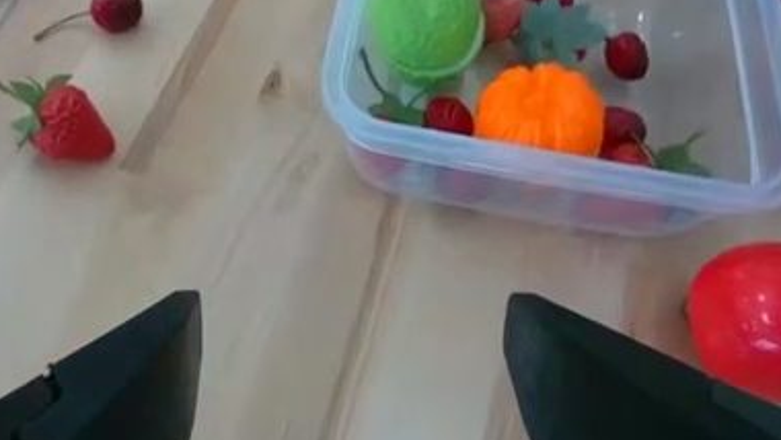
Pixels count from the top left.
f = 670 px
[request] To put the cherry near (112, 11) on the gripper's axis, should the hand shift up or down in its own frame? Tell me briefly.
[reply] Move the gripper up.
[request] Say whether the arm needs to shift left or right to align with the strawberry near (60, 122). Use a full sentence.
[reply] Relative to my fingers, the strawberry near (60, 122) is on my left.
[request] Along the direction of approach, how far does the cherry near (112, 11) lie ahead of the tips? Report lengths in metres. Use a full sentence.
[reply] The approach-axis offset between the TCP and the cherry near (112, 11) is 0.239 metres.
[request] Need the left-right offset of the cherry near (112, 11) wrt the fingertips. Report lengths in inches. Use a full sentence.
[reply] I need to move sideways to line up with the cherry near (112, 11), and the move is 3.9 inches left.
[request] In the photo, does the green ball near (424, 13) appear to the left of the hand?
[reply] no
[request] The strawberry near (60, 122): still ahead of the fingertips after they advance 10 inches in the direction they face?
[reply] no
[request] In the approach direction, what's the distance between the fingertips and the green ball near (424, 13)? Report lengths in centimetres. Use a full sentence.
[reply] Ignoring sideways offset, the green ball near (424, 13) is ahead of the fingertips along the tool axis by 19.6 centimetres.
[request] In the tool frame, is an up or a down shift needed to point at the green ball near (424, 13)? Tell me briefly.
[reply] It's up in the gripper's frame.
